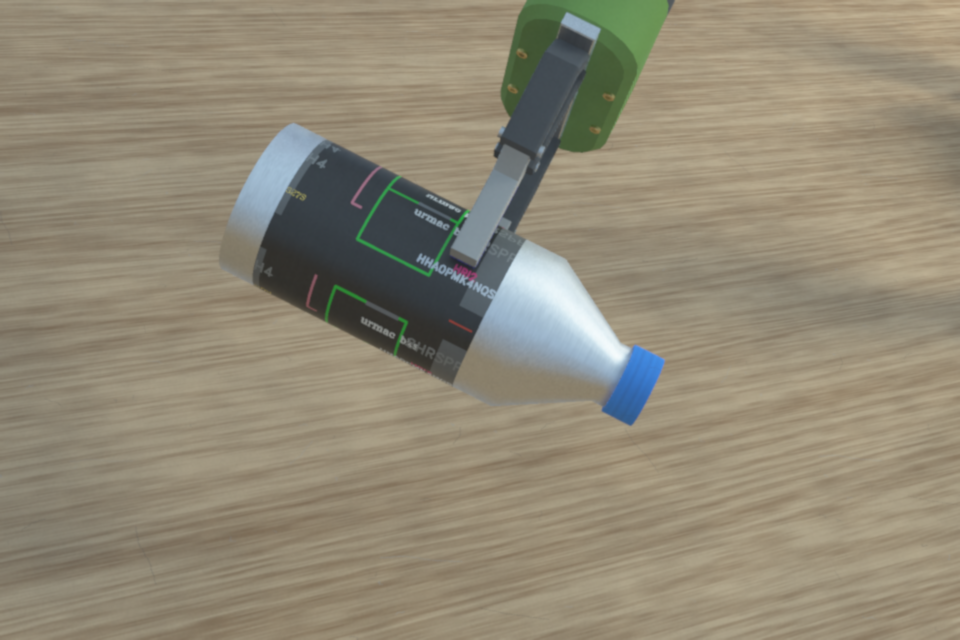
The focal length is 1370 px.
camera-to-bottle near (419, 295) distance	521 millimeters
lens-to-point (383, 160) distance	906 millimeters
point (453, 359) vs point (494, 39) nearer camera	point (453, 359)
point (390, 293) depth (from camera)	523 millimeters
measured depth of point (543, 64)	512 millimeters
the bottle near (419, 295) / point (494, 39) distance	625 millimeters
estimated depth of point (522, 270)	526 millimeters
